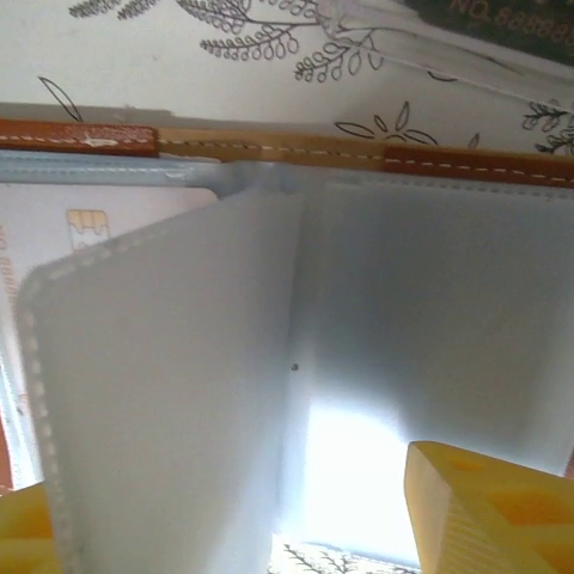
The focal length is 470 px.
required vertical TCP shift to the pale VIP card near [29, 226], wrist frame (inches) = 1.6 up
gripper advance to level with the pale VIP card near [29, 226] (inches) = 1.0
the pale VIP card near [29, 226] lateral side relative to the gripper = left
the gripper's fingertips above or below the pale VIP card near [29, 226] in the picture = below
